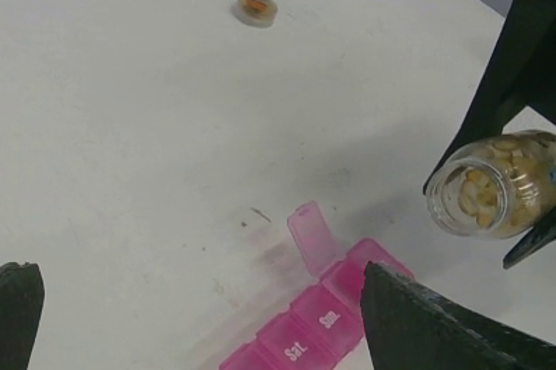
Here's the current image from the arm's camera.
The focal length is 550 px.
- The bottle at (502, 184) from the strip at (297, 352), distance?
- Approx. 0.126 m.
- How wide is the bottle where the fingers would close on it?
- Approx. 0.048 m.
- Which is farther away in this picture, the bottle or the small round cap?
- The small round cap.
